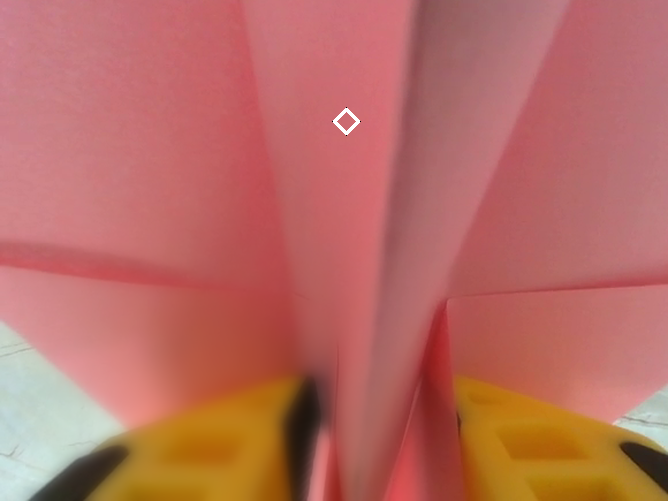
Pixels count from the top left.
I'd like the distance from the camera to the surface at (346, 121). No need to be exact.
About 73 millimetres.
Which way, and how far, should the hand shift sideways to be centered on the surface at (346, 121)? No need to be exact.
4 millimetres left.
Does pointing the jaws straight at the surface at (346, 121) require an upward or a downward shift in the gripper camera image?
Up.
